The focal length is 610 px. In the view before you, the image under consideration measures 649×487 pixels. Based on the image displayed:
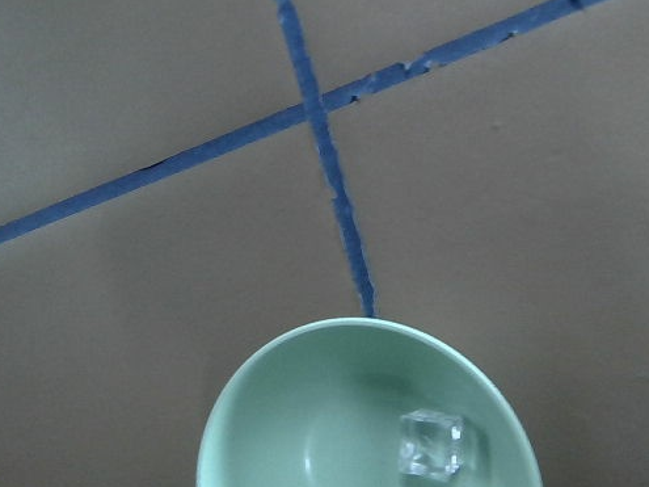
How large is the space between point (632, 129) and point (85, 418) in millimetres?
314

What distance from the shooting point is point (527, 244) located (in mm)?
269

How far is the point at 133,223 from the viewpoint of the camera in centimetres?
33.8

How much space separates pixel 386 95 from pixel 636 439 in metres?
0.190

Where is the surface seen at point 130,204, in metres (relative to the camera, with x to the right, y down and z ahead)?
(-0.107, -0.022, 0.339)

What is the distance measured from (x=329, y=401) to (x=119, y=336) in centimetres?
13.2

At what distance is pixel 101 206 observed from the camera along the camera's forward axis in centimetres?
34.5

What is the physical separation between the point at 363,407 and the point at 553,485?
8.8cm

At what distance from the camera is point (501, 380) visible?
269 mm

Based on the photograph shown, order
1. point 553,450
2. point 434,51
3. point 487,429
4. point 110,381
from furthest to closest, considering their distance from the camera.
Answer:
point 110,381
point 434,51
point 553,450
point 487,429

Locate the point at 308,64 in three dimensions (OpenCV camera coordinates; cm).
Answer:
(-0.8, -9.1, 30.9)

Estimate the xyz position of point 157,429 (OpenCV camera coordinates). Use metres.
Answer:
(-0.089, 0.099, 0.325)

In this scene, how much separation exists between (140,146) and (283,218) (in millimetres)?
95

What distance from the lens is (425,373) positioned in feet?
0.818

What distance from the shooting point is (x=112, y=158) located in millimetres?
344

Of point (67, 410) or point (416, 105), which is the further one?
point (67, 410)

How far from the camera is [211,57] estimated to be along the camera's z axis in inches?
12.89

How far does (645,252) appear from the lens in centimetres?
25.4

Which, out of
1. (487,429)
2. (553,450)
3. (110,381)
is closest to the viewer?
(487,429)

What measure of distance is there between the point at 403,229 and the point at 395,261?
1.6cm

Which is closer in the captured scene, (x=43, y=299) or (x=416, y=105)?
(x=416, y=105)

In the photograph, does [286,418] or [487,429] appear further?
[286,418]

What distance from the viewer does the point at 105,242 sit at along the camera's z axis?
34.3 cm
